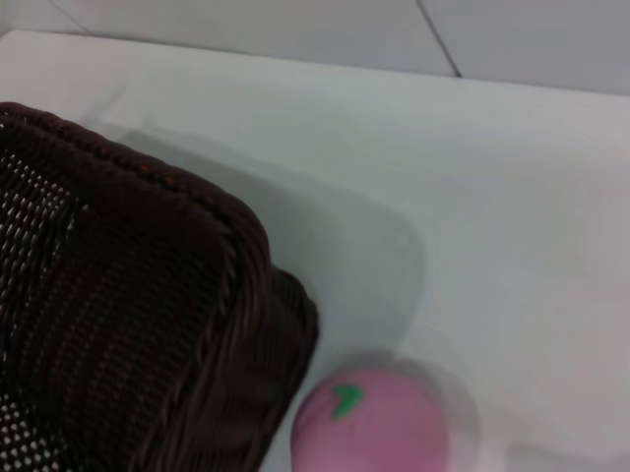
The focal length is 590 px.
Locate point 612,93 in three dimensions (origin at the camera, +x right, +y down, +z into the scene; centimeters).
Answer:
(13.9, -6.9, 28.9)

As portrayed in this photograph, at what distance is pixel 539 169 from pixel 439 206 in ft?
0.169

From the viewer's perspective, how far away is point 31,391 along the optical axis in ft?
1.263

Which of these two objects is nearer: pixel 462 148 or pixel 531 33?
pixel 531 33

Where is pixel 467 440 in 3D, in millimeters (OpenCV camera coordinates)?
(62, 87, 258)

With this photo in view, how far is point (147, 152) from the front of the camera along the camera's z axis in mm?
458

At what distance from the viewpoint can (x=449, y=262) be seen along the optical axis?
296mm

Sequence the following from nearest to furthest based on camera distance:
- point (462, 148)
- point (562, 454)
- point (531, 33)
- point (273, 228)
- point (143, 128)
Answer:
point (562, 454), point (531, 33), point (462, 148), point (273, 228), point (143, 128)

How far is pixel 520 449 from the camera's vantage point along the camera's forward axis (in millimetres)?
246

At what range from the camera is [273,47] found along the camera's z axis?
41.1 centimetres

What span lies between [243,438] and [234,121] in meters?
0.230

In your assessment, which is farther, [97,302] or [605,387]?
[97,302]

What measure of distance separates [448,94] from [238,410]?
0.205 metres

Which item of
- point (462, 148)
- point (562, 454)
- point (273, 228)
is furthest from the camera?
point (273, 228)

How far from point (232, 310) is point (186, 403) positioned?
36 mm

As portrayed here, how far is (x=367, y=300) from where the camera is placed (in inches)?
12.22

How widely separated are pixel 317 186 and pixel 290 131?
5.2 centimetres

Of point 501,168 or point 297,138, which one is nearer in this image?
point 501,168

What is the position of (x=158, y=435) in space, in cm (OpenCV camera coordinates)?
(-5.8, 7.1, 21.5)

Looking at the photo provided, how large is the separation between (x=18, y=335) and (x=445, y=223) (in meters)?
0.298

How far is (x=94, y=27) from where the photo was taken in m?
0.545

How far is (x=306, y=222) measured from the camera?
352 millimetres

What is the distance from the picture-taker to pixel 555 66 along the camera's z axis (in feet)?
0.947
